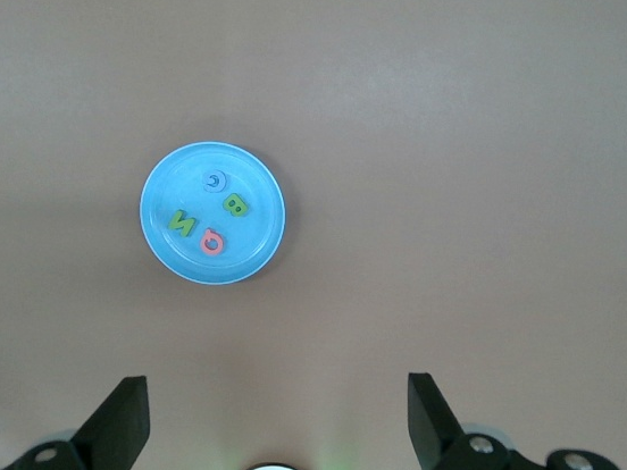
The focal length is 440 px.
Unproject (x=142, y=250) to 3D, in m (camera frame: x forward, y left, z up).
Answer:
(0.631, 0.247, -0.022)

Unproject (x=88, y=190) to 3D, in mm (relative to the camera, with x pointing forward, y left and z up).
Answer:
(613, 319, 64)

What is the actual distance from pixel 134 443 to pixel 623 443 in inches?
32.19

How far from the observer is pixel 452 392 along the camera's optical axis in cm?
67.8

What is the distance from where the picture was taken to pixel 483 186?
24.05 inches

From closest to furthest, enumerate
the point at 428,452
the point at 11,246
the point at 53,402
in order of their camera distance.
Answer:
the point at 428,452, the point at 11,246, the point at 53,402

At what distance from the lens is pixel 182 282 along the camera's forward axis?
0.642 m

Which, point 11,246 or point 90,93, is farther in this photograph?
point 11,246

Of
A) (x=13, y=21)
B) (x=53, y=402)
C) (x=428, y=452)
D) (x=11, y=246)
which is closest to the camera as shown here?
(x=428, y=452)

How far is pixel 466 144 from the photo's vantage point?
0.599 meters

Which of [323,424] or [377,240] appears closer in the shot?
[377,240]

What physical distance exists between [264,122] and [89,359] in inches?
17.62

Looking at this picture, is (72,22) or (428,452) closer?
(428,452)

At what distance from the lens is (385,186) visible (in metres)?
0.611

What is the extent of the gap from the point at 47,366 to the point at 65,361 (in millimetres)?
31

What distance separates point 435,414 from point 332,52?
21.17 inches

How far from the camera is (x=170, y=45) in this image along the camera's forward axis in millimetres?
571

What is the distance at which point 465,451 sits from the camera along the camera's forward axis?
0.340ft

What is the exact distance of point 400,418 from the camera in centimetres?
68.9

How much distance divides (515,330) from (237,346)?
413mm

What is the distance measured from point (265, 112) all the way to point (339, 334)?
1.105 feet

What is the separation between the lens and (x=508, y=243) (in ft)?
2.061

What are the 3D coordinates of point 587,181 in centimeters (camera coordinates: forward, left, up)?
(60.8, -38.0, 7.5)
